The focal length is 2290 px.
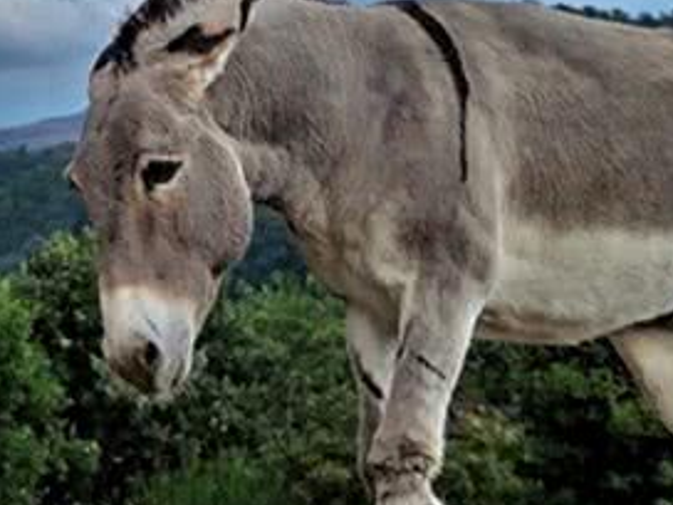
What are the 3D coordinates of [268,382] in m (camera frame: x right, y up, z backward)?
(-0.96, -1.84, -32.43)

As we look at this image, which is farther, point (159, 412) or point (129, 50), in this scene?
point (159, 412)

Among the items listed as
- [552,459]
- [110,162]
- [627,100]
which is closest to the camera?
[110,162]

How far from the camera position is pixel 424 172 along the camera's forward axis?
27.4 ft

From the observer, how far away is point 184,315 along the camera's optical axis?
25.7 ft

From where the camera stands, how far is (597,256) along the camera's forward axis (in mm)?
9109

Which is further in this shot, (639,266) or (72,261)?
(72,261)

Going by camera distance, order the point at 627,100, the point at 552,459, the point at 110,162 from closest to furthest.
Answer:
1. the point at 110,162
2. the point at 627,100
3. the point at 552,459

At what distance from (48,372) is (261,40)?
63.5ft

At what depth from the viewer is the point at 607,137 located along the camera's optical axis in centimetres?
923

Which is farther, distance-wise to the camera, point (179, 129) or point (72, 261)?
point (72, 261)

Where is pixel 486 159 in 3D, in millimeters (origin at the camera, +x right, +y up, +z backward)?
(561, 348, -8593)

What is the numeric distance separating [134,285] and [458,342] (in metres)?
1.30

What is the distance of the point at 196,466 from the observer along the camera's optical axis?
93.7 feet

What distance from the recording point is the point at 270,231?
4915 centimetres

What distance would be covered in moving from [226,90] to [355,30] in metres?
0.71

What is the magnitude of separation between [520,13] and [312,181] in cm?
159

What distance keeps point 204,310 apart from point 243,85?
86 cm

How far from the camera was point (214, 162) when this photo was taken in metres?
8.02

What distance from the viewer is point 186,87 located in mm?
8102

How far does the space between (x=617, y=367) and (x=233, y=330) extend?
29.6 ft

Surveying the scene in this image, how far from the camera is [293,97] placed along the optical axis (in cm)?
842

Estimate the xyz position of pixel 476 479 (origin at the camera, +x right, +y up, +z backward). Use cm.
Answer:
(162, -262, -2658)
